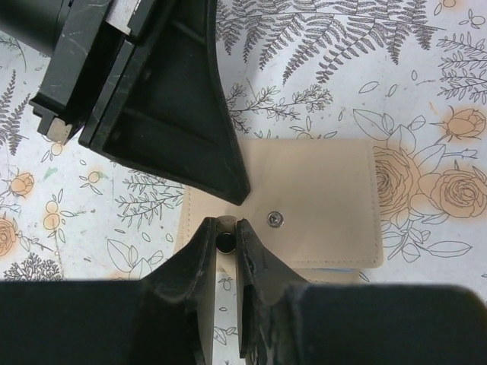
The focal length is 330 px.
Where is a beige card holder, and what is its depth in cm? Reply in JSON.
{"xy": [311, 175], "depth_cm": 17.8}
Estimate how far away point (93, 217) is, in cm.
21.7
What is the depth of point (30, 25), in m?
0.118
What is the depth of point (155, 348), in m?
0.048
